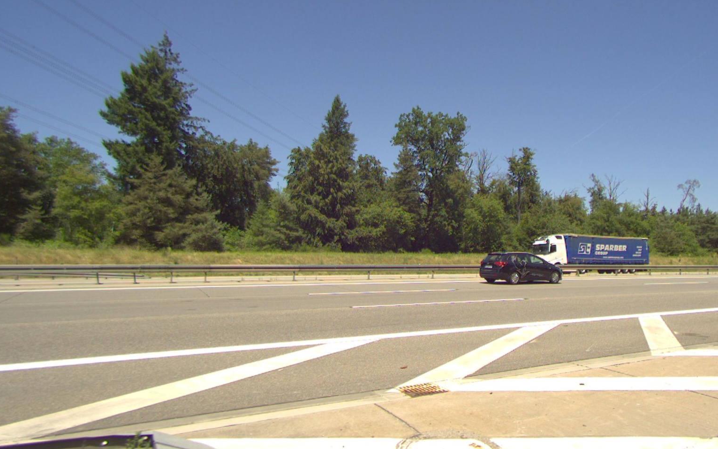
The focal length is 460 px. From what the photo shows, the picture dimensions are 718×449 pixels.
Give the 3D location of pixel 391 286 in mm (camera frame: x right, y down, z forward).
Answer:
(1232, 2257, 17225)

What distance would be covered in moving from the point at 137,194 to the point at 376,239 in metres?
32.7

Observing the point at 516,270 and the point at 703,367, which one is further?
the point at 516,270

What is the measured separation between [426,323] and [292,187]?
6336 cm

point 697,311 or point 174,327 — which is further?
point 697,311

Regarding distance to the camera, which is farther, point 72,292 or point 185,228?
point 185,228

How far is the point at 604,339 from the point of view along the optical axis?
7.45 m

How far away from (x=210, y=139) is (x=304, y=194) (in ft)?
54.9

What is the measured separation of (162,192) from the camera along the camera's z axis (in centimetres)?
5785

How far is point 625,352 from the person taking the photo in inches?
256

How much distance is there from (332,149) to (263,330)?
64374mm

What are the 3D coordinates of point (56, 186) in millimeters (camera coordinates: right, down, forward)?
(-34400, -4108, 55603)

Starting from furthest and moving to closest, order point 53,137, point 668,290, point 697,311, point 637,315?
1. point 53,137
2. point 668,290
3. point 697,311
4. point 637,315

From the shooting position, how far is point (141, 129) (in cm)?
5921

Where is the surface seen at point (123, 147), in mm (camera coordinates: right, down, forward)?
(-28787, -9024, 59255)

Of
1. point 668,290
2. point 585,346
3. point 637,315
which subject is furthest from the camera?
point 668,290

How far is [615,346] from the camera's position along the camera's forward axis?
6982 millimetres

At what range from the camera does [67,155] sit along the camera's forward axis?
2625 inches

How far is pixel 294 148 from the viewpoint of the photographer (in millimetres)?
72734

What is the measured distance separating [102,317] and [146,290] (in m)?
5.55

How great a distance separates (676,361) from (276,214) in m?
63.0

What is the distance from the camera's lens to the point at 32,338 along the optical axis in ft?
24.7

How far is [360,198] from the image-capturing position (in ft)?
244
